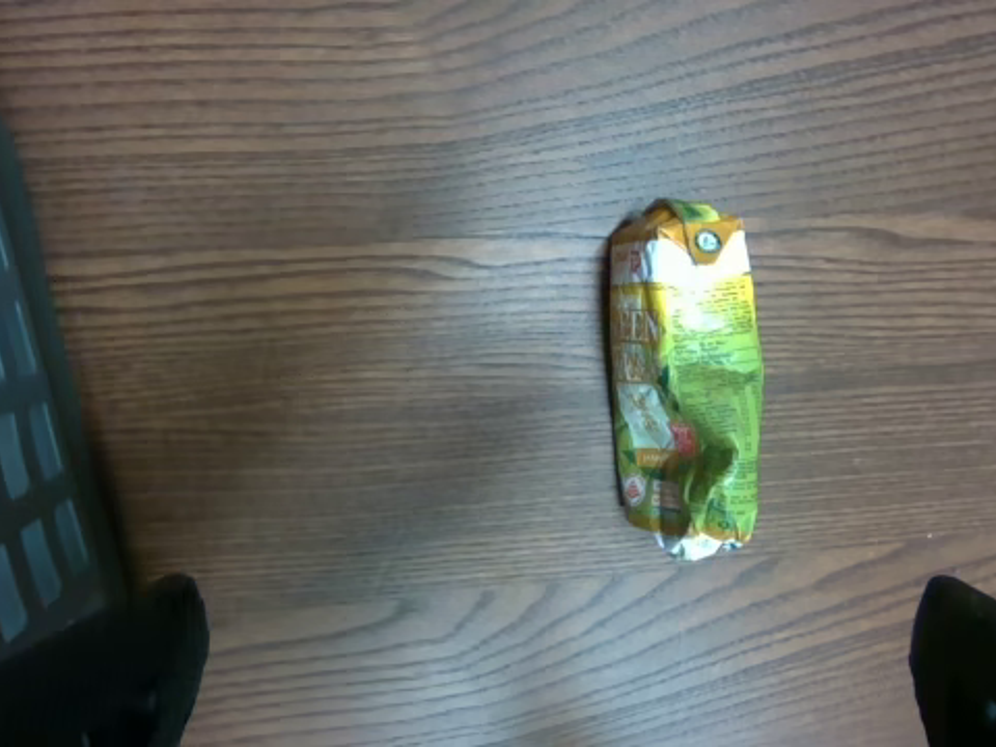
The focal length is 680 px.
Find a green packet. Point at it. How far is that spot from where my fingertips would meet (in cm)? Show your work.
Where the fingertips would meet: pixel (542, 614), depth ≈ 9.5 cm
Green packet: pixel (685, 353), depth ≈ 25.8 cm
Forward = object depth − fingertip depth = 25.8 − 9.5 = 16.3 cm
Right of the fingertips ≈ 5.3 cm
Down from the fingertips ≈ -4.2 cm
Straight-line distance = √(forward² + right² + down²) = √(16.3² + 5.3² + (-4.2)²) = 17.6 cm
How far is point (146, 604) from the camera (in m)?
0.083
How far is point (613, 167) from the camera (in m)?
0.296
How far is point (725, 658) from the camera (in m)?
0.334
